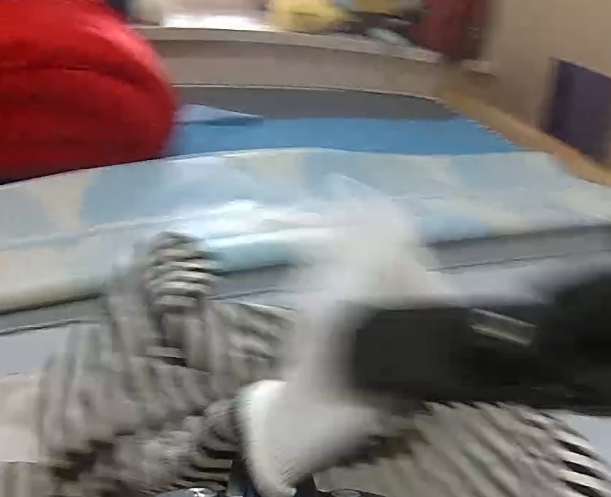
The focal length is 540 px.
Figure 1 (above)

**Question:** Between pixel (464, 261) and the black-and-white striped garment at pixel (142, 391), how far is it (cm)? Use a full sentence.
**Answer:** Pixel (464, 261) lies at a distance from the black-and-white striped garment at pixel (142, 391) of about 45.4 cm.

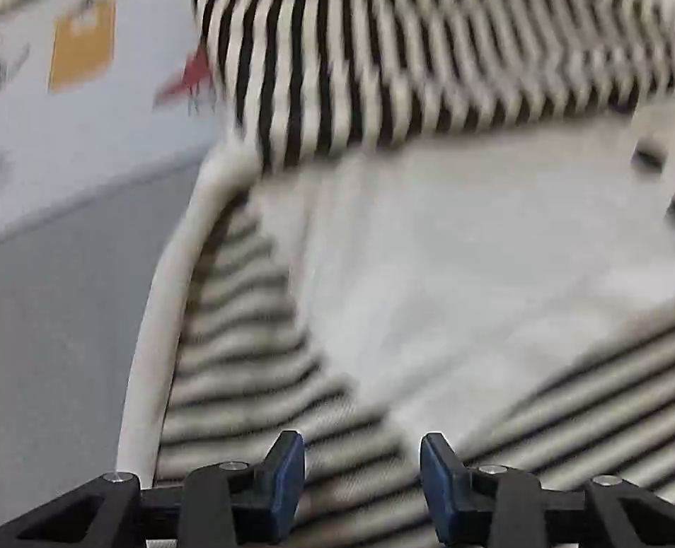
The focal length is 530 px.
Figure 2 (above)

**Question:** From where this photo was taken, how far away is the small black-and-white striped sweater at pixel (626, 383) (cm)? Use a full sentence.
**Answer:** In camera coordinates, the small black-and-white striped sweater at pixel (626, 383) has a depth of 20.6 cm.

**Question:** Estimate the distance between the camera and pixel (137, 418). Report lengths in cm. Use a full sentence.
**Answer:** Looking through the camera, pixel (137, 418) is about 20.9 cm away.

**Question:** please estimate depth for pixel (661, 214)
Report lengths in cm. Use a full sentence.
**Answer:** In this image, the depth of pixel (661, 214) is roughly 24.3 cm.

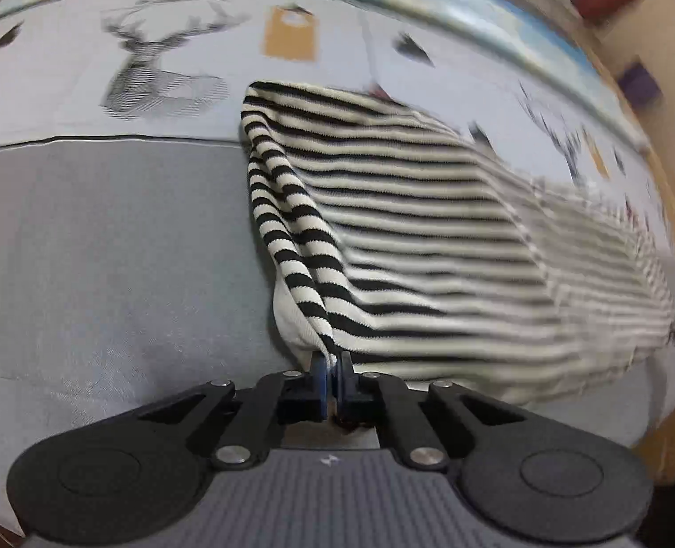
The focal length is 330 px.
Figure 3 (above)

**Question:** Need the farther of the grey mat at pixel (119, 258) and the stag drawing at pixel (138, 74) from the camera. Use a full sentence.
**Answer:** Of the grey mat at pixel (119, 258) and the stag drawing at pixel (138, 74), the one farther from the camera is the stag drawing.

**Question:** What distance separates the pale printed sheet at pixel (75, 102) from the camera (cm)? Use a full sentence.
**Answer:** From where the picture was taken, the pale printed sheet at pixel (75, 102) is about 20.7 cm away.

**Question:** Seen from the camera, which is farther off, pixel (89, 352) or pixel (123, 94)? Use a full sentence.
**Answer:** Checking pixel (89, 352) against pixel (123, 94), the farther from the camera turns out to be pixel (123, 94).

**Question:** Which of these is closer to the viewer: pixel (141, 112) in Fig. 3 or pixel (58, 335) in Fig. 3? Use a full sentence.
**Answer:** In the comparison between pixel (141, 112) in Fig. 3 and pixel (58, 335) in Fig. 3, the closer to the camera is pixel (58, 335) in Fig. 3.

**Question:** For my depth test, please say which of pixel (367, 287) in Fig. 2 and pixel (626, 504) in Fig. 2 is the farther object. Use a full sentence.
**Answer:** Of pixel (367, 287) in Fig. 2 and pixel (626, 504) in Fig. 2, the one farther from the camera is pixel (367, 287) in Fig. 2.

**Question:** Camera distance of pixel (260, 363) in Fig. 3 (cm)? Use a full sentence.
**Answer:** The estimated depth of pixel (260, 363) in Fig. 3 from the camera is 20.8 cm.

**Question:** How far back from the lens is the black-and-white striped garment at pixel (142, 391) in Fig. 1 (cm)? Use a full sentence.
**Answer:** Judging by eye, the black-and-white striped garment at pixel (142, 391) in Fig. 1 is 30.8 cm from the camera.

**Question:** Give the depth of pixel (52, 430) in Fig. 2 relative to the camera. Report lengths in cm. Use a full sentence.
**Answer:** From where the picture was taken, pixel (52, 430) in Fig. 2 is about 22.7 cm away.

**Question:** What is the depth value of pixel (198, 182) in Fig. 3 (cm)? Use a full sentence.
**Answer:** The z-distance from the camera to pixel (198, 182) in Fig. 3 is 22.8 cm.

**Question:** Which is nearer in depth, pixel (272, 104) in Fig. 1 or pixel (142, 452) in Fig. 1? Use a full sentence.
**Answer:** The nearer to the camera, of pixel (272, 104) in Fig. 1 and pixel (142, 452) in Fig. 1, is pixel (142, 452) in Fig. 1.

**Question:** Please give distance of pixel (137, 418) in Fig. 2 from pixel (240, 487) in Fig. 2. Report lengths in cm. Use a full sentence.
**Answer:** The 3D distance between pixel (137, 418) in Fig. 2 and pixel (240, 487) in Fig. 2 comes to 13.0 cm.

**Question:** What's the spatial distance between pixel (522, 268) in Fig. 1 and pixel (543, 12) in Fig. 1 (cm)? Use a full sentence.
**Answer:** The segment joining pixel (522, 268) in Fig. 1 and pixel (543, 12) in Fig. 1 has a length of 112.0 cm.

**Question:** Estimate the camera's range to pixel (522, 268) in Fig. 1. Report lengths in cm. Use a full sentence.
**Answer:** Judging by eye, pixel (522, 268) in Fig. 1 is 66.2 cm from the camera.

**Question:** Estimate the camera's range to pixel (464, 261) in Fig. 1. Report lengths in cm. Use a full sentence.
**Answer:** The image puts pixel (464, 261) in Fig. 1 at a depth of 65.0 cm.

